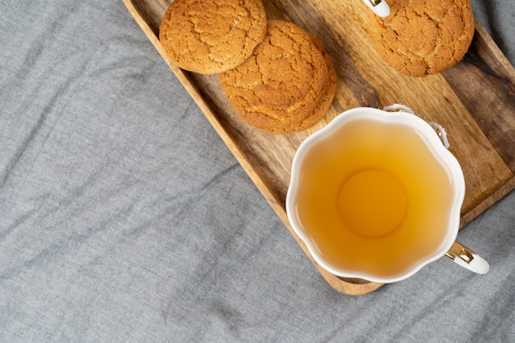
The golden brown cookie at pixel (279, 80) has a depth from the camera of 46.5 cm.
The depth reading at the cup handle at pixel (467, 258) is 42.0 cm.
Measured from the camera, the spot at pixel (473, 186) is 48.2 cm away.
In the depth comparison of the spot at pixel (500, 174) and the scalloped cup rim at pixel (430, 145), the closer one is the scalloped cup rim at pixel (430, 145).
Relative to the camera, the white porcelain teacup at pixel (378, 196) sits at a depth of 44.3 cm.
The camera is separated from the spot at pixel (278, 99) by 46.3 cm.
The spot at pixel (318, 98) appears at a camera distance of 46.5 cm.
